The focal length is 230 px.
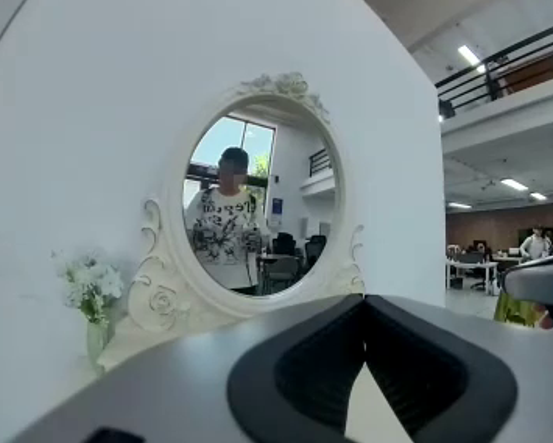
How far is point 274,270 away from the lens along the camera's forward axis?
695mm

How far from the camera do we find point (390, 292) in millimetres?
808

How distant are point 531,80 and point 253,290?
345.5cm

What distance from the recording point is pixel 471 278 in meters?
4.59

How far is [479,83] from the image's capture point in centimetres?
206.6

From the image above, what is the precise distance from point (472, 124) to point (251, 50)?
2.90 metres

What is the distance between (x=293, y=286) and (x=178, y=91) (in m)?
0.62

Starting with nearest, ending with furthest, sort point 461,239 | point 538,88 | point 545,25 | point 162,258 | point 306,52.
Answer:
point 162,258 < point 306,52 < point 538,88 < point 545,25 < point 461,239

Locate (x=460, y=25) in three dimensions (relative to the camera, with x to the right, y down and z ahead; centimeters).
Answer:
(307.6, -358.7, 245.6)

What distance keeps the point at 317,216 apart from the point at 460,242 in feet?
19.40

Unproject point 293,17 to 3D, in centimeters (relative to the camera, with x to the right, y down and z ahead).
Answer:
(0.7, -73.0, 68.7)

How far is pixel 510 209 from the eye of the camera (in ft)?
12.57

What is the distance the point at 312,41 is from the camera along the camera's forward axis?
0.71 m

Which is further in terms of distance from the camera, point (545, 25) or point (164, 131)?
point (545, 25)

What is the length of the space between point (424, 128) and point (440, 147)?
16.1 centimetres

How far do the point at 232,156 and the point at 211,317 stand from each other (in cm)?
41.6

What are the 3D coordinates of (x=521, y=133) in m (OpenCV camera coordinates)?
(2.620, -0.911, 1.530)

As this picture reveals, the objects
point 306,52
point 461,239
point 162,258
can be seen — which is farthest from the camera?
point 461,239

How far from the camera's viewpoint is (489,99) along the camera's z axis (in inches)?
75.46

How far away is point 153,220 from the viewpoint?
1.899 feet

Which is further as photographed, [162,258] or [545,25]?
[545,25]

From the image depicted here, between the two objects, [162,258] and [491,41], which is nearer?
[162,258]

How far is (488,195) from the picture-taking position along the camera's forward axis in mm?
3829
